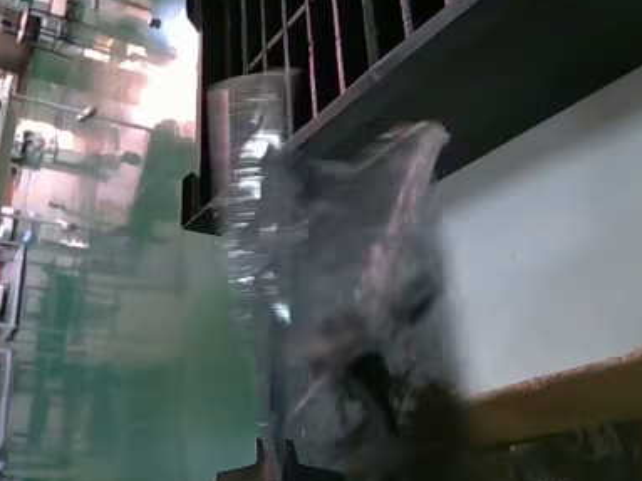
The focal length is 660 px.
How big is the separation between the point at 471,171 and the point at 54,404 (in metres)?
4.921

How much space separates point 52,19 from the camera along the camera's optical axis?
5877 millimetres

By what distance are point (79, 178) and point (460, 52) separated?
537.2 cm

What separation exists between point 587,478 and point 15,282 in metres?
6.681

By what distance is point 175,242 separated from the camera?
3359 millimetres

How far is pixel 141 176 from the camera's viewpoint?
401.7cm

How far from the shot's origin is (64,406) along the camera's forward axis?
4.585 metres

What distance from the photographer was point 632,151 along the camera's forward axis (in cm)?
45.1

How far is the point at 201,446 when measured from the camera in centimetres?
269.4

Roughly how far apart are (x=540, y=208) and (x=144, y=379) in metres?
3.167

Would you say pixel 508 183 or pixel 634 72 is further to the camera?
pixel 508 183

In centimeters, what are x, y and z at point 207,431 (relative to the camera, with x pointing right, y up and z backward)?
(-47.1, -78.3, -269.0)

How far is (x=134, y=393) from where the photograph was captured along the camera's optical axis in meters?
3.465

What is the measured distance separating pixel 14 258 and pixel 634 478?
22.450 feet

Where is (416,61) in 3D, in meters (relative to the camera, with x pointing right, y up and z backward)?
(0.060, 0.115, -0.427)

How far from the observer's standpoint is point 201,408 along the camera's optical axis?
2.758 meters

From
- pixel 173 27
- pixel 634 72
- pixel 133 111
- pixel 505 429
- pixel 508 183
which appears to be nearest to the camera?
pixel 505 429

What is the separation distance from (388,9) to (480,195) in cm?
16.7

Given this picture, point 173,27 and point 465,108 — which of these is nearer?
point 465,108

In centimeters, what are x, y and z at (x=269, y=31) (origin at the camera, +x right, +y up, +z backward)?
(-5.3, 21.1, -65.4)

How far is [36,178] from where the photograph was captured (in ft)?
21.573

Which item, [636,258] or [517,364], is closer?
[636,258]

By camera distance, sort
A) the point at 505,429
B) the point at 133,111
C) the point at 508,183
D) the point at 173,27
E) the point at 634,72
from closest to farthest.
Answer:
the point at 505,429, the point at 634,72, the point at 508,183, the point at 173,27, the point at 133,111
